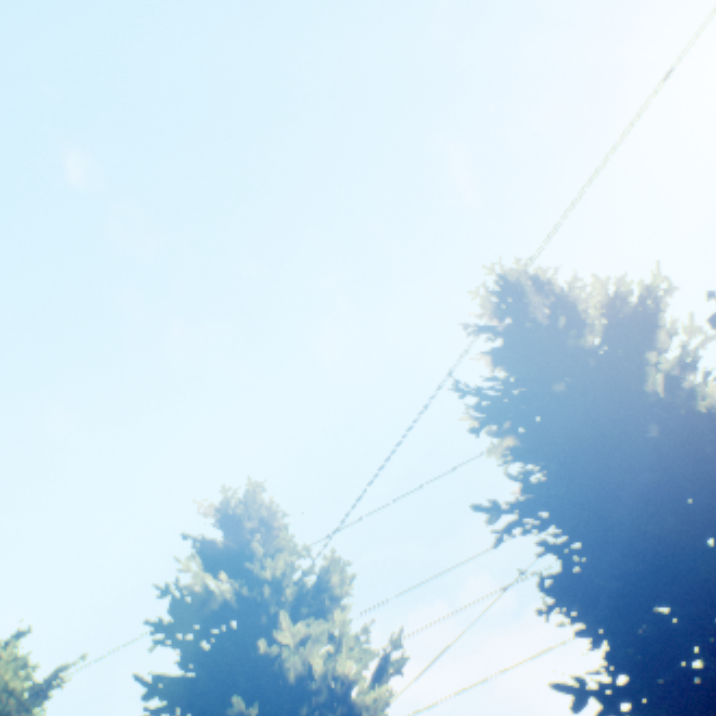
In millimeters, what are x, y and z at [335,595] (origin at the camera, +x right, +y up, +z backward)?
(-331, -3428, -9704)

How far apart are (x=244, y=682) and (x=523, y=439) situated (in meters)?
4.88

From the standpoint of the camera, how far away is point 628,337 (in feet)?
26.6

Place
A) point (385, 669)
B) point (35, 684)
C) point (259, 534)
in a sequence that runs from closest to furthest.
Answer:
point (385, 669) → point (259, 534) → point (35, 684)

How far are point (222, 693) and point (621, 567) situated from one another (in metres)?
4.95

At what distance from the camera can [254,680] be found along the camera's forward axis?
796 cm

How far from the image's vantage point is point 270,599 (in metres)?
9.25

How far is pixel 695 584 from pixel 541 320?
440cm

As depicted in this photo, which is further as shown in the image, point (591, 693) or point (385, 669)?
point (385, 669)

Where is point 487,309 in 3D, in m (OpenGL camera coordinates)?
(1.97, 0.69, -10.76)

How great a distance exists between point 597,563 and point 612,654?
5.74 ft

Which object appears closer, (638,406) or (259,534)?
(638,406)

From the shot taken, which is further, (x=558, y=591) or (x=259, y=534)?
(x=259, y=534)

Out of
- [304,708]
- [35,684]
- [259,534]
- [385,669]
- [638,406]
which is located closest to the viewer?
[638,406]

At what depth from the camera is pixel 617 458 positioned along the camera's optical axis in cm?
734

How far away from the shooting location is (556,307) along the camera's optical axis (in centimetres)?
1012

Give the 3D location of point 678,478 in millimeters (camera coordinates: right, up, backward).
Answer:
(3359, -1302, -7305)

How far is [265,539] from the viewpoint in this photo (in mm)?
10853

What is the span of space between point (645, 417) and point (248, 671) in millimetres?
5710

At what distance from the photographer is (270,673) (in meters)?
8.15

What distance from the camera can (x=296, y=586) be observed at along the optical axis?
9079 mm

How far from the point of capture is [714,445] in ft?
23.3

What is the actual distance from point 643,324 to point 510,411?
2.07m
